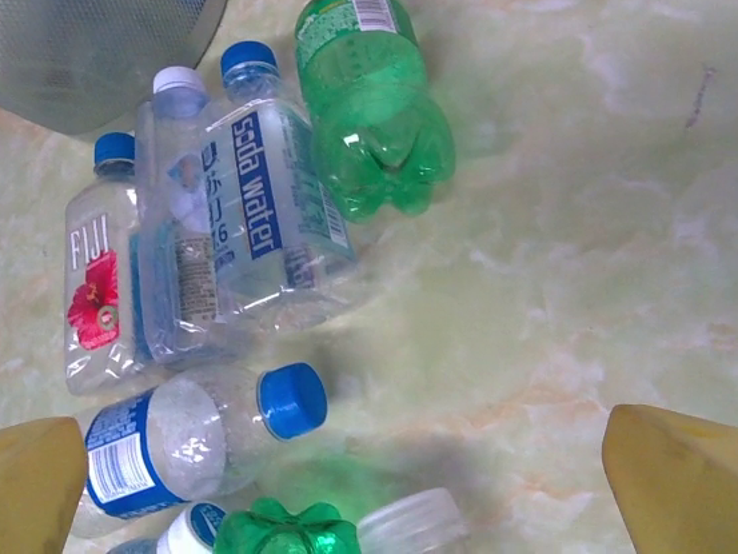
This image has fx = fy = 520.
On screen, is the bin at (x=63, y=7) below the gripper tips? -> No.
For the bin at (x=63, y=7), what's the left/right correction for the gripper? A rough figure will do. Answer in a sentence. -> To be in line with the bin at (x=63, y=7), the fingertips should slide 6 in to the left.
